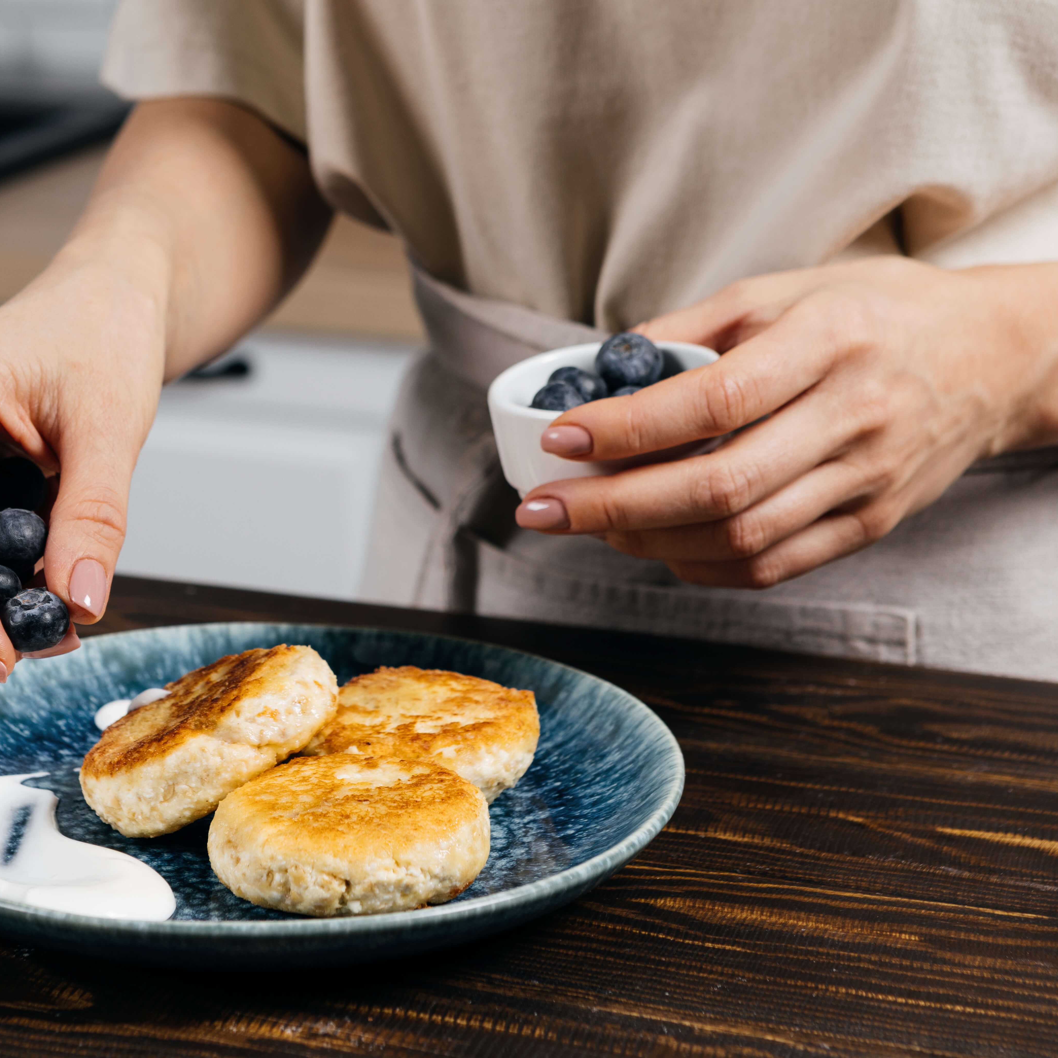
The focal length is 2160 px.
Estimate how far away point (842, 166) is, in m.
0.831
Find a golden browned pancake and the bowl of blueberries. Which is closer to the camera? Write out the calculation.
Golden browned pancake: pixel (350, 836), depth ~ 60.9 cm
Bowl of blueberries: pixel (574, 389), depth ~ 73.2 cm
Depths: 60.9 < 73.2
Answer: golden browned pancake
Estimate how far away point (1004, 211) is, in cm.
84.1
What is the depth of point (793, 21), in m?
0.825
